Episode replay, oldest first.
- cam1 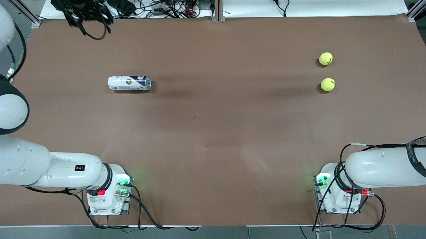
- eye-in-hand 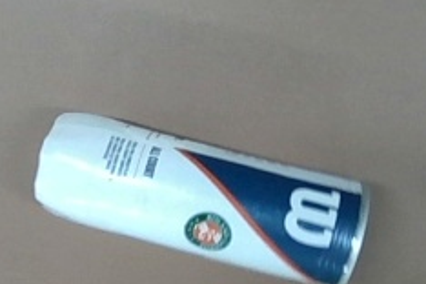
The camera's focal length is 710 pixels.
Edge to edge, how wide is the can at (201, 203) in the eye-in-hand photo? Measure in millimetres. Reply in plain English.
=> Looks like 71 mm.
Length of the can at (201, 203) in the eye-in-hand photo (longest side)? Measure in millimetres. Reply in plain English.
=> 209 mm end to end.
